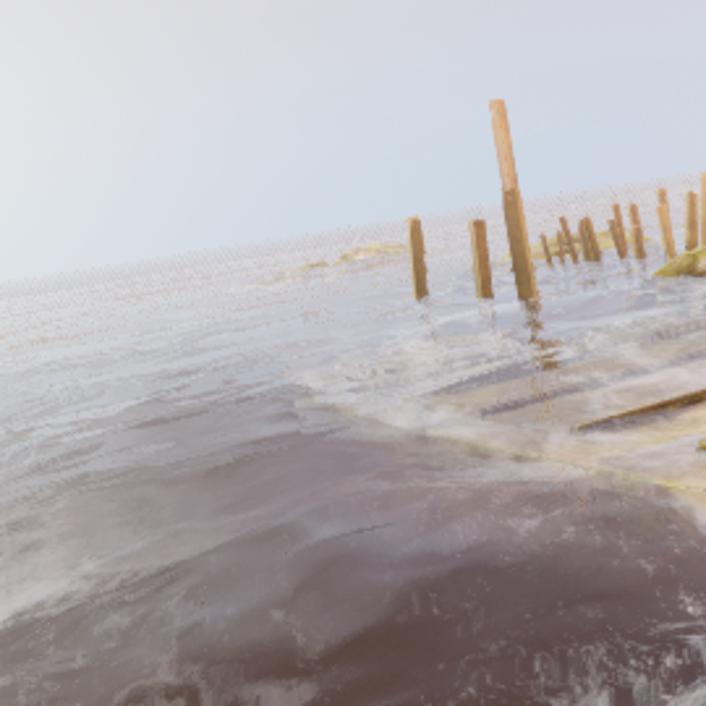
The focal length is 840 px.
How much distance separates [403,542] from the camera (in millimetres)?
8671

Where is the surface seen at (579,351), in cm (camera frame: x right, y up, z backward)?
(361, 14, -1408)

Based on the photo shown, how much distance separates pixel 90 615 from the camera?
8.75m

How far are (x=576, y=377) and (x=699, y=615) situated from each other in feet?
19.0

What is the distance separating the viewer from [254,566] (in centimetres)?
937

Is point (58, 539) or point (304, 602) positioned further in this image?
point (58, 539)

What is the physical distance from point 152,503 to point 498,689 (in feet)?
23.2

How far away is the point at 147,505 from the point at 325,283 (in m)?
41.0

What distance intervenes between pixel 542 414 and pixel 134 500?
6.00 meters

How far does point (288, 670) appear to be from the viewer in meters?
6.96

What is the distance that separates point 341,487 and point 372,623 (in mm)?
4186

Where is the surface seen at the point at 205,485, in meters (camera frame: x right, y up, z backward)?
(-2.20, -1.82, -12.64)

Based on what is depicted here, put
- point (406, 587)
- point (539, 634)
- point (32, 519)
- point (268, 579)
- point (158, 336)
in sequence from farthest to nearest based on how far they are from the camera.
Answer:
point (158, 336) → point (32, 519) → point (268, 579) → point (406, 587) → point (539, 634)

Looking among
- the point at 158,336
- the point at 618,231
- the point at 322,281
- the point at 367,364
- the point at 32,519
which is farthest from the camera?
the point at 322,281

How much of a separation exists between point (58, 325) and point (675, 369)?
47.6 m

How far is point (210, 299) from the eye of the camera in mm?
54909

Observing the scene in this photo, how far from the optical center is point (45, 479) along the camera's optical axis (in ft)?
47.0

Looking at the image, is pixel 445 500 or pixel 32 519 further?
pixel 32 519

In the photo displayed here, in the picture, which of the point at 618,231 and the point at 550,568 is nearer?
the point at 550,568

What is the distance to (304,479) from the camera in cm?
1218

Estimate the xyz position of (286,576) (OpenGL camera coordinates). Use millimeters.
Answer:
(-710, -2152, -8961)

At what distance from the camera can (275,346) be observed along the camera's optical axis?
87.2ft

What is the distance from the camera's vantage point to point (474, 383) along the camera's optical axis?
1290 centimetres
